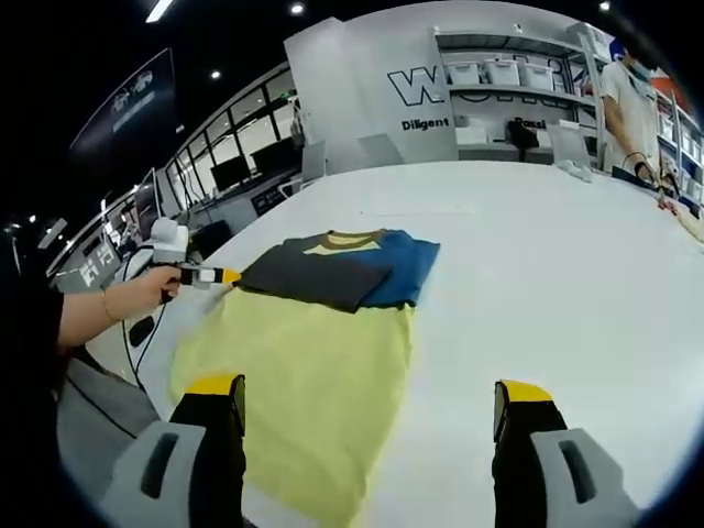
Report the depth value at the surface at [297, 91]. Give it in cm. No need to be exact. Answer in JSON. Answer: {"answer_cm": 198}
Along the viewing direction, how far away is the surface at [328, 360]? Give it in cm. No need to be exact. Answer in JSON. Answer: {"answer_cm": 23}
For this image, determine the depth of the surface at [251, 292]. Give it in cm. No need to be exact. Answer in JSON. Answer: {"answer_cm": 38}
